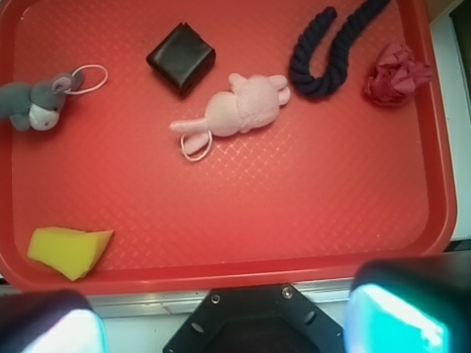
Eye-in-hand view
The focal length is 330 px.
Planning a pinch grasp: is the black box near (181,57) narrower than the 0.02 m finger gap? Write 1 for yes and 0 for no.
0
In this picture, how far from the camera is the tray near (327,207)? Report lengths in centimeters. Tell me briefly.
In camera coordinates, the tray near (327,207) has a depth of 29.7 cm.
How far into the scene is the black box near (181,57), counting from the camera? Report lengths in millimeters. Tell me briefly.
The black box near (181,57) appears at a camera distance of 282 mm.
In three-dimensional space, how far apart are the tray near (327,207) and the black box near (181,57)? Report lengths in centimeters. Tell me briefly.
Straight-line distance, the tray near (327,207) to the black box near (181,57): 18.3 cm.
